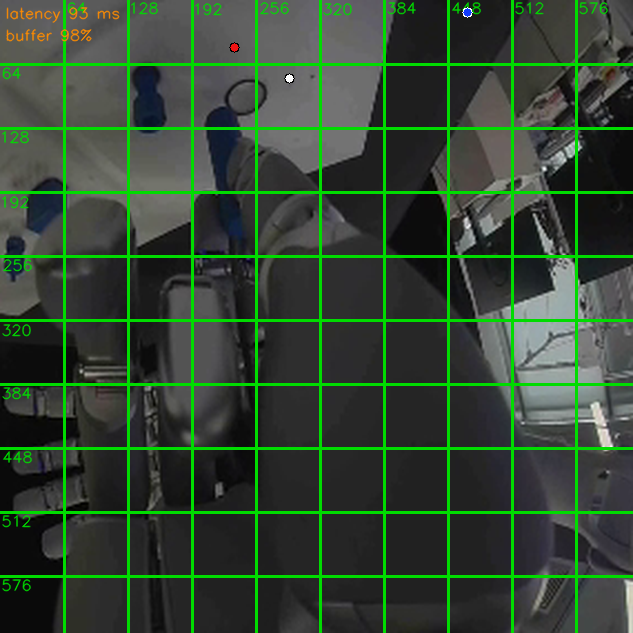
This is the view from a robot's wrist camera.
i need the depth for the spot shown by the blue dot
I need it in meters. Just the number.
0.127

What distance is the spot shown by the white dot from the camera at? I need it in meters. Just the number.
0.136

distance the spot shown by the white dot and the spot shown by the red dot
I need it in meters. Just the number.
0.038

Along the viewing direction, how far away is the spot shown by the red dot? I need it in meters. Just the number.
0.105

